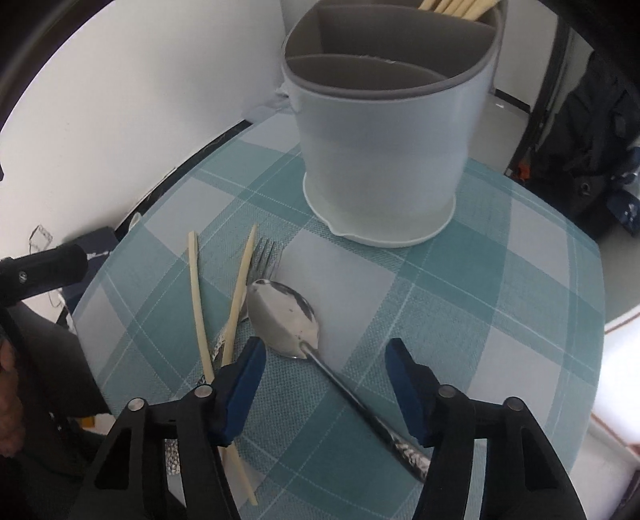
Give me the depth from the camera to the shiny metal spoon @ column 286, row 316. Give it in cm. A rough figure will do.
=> 14 centimeters.
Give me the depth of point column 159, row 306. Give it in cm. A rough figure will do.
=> 15 centimeters.
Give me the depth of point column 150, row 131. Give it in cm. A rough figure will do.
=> 61 centimeters.
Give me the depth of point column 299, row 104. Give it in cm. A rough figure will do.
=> 9 centimeters.
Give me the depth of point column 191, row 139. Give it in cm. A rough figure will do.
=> 78 centimeters.
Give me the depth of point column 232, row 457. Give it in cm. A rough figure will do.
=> 10 centimeters.
